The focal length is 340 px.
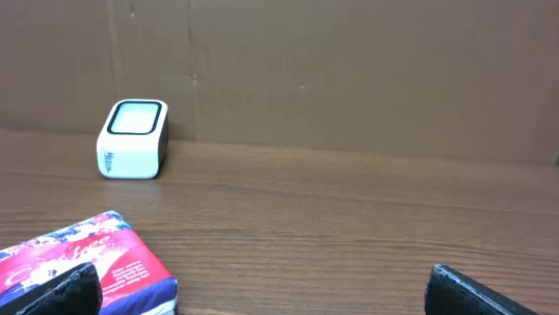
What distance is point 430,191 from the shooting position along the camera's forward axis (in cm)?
52.4

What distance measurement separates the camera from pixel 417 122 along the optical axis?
2.041 ft

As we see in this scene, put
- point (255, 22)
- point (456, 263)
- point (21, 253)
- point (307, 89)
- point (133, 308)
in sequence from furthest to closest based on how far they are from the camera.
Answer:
point (307, 89) > point (255, 22) > point (456, 263) > point (21, 253) > point (133, 308)

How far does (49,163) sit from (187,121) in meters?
0.240

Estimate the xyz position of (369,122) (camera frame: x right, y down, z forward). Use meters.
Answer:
(0.163, -0.064, 0.625)

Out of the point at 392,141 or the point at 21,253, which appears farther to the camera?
the point at 392,141

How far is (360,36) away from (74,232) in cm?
49.3

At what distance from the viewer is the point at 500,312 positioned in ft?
0.226

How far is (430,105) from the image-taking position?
1.994 ft

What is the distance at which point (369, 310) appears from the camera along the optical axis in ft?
1.029

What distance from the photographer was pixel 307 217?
441mm

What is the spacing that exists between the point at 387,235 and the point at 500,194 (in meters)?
0.236

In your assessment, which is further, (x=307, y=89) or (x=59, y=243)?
(x=307, y=89)

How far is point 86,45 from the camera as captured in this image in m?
0.577

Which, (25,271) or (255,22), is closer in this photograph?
(25,271)

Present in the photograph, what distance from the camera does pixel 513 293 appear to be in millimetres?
346

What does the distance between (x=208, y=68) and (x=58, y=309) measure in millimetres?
556

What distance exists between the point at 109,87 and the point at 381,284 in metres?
0.560

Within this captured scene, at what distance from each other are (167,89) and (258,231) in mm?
344

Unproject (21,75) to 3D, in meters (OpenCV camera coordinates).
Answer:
(-0.487, -0.155, 0.604)

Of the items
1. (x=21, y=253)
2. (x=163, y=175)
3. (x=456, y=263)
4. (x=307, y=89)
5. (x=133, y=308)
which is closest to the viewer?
(x=133, y=308)

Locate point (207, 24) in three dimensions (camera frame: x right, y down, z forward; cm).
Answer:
(-12.1, -22.3, 55.8)

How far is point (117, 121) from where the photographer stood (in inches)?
19.91
